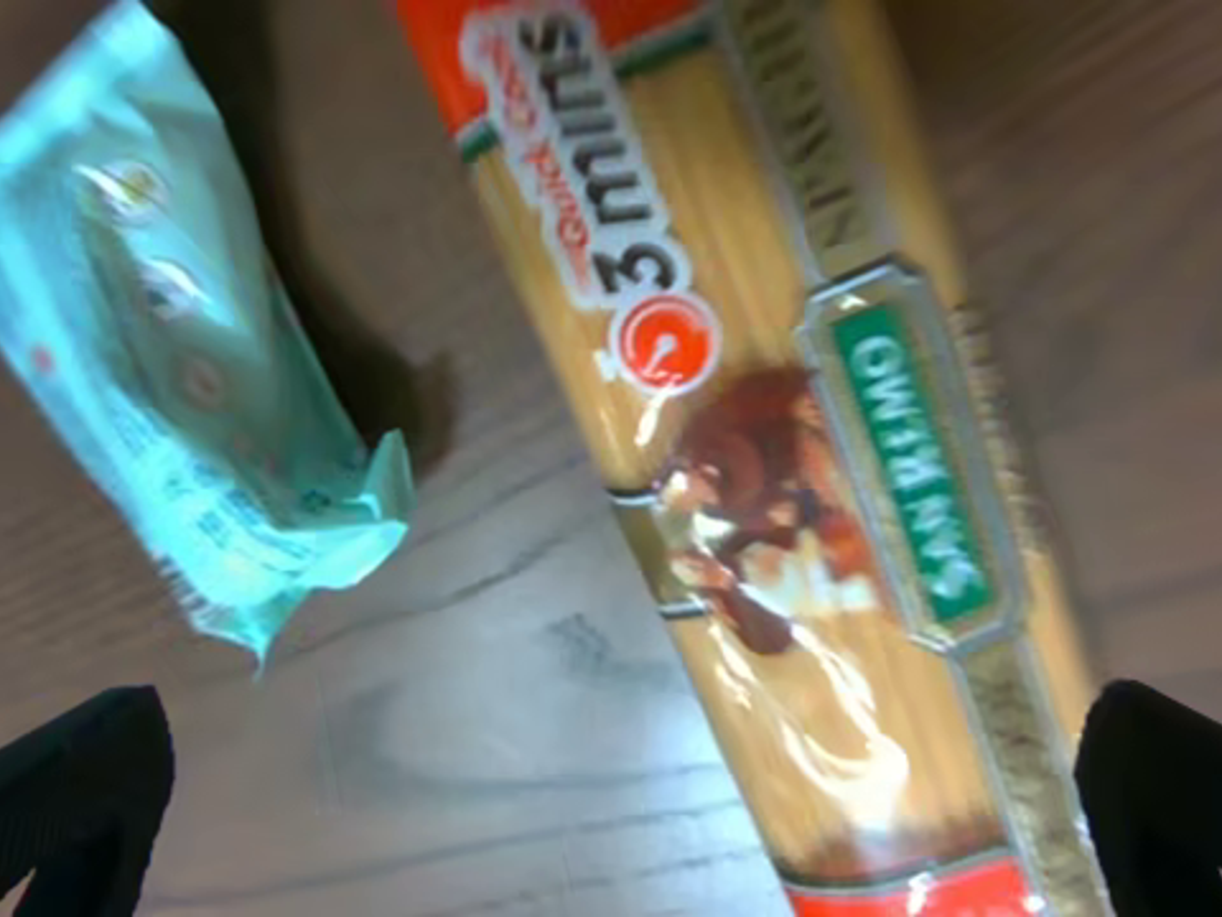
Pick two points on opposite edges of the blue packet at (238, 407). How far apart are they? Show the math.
True size: about 11.9 cm
Endpoints: (17, 103), (362, 576)
Size in the image = sqrt((362 - 17)^2 + (576 - 103)^2) = 585 px
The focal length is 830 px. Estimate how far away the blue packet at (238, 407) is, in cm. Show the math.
Distance from the camera = focal length * true size / size in the image = 830 * 11.9 / 585 = 16.9 cm
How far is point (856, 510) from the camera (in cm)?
16.3
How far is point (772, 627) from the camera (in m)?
0.17
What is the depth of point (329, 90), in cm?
18.3
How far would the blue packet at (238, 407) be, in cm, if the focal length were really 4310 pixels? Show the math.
Distance from the camera = focal length * true size / size in the image = 4310 * 11.9 / 585 = 87.7 cm
